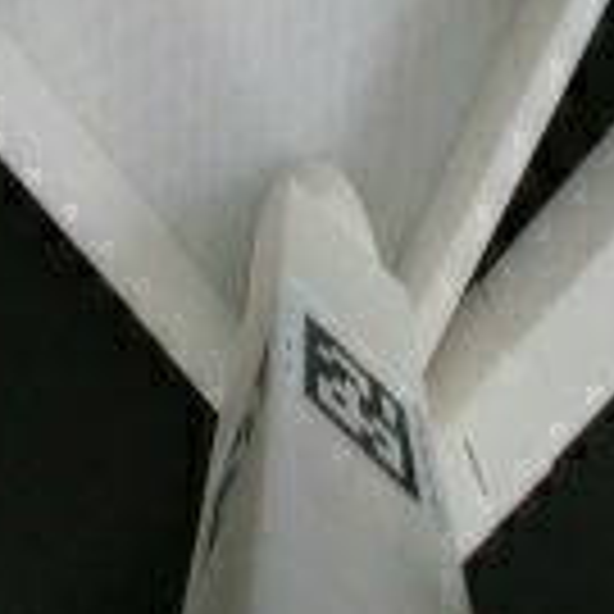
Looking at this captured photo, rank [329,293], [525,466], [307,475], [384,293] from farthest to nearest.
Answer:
[525,466] > [384,293] > [329,293] > [307,475]

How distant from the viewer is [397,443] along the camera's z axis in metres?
0.11

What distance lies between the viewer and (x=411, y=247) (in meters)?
0.19

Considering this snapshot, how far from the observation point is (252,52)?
7.23 inches

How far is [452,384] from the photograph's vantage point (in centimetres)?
18.0

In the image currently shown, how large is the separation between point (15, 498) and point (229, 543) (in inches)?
5.45

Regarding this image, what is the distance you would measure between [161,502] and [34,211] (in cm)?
5.8

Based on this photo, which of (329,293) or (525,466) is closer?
(329,293)

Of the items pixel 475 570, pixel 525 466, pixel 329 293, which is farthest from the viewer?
pixel 475 570

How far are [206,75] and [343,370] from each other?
85mm

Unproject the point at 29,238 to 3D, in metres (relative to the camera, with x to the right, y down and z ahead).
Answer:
(-0.074, -0.010, 0.192)

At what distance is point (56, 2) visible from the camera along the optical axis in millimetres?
178

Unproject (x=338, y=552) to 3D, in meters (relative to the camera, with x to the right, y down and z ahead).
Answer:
(0.004, 0.016, 0.084)

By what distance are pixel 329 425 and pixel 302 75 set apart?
0.309ft

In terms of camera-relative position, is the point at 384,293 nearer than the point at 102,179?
Yes

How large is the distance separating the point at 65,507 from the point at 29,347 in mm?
29

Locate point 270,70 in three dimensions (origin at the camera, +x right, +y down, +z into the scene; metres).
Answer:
(-0.009, -0.034, 0.185)

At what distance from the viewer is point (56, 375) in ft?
0.65

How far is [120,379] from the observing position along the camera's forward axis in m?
0.20

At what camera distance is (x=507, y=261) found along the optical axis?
19.3 cm

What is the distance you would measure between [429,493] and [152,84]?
106 mm

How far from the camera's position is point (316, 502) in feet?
0.29

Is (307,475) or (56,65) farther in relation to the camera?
(56,65)
